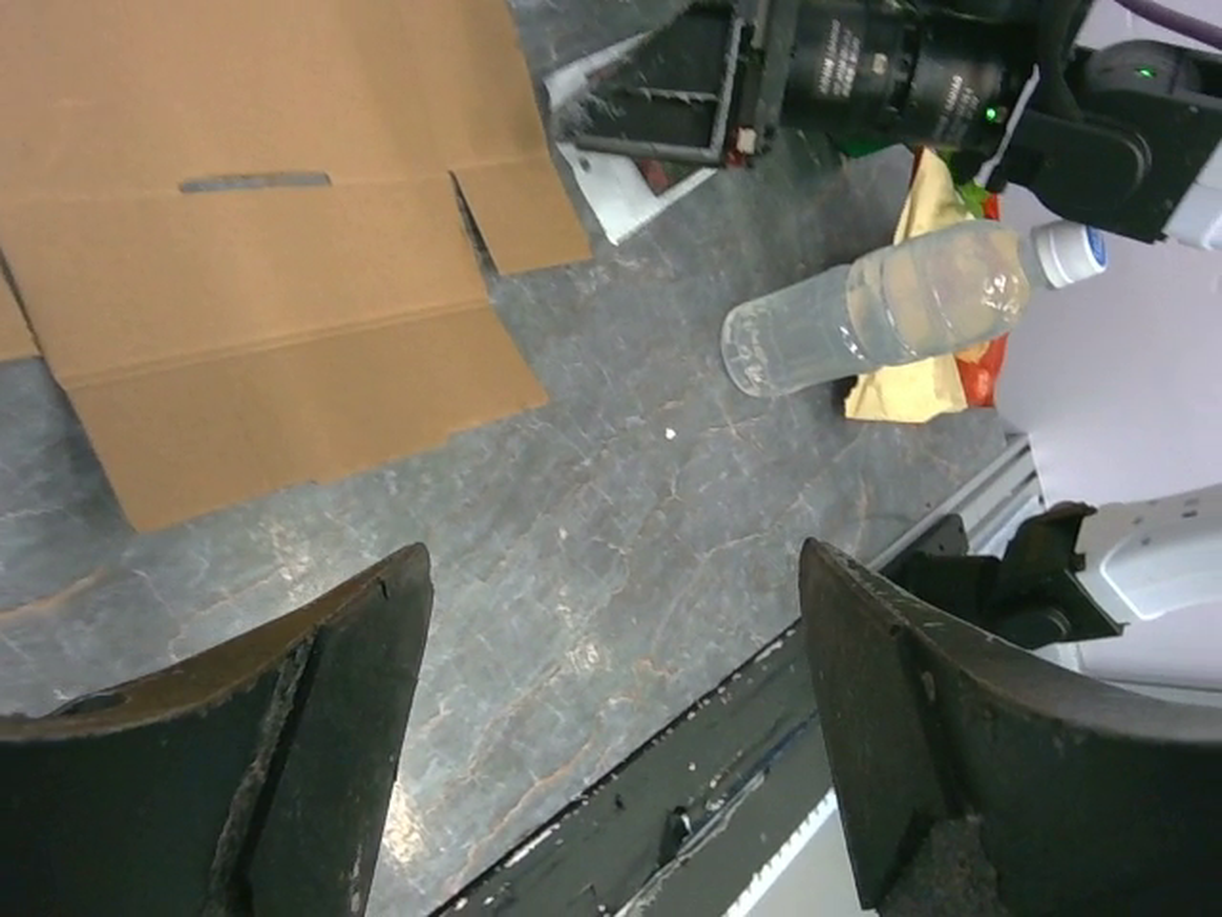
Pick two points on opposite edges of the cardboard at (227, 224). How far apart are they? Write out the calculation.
Physical size ≈ 23.9 cm
Endpoints: (18, 283), (543, 136)
Apparent size = sqrt((543 - 18)^2 + (283 - 136)^2) = 545 px
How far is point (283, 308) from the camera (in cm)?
30.0
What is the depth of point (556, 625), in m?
0.374
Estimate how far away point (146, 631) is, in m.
0.259
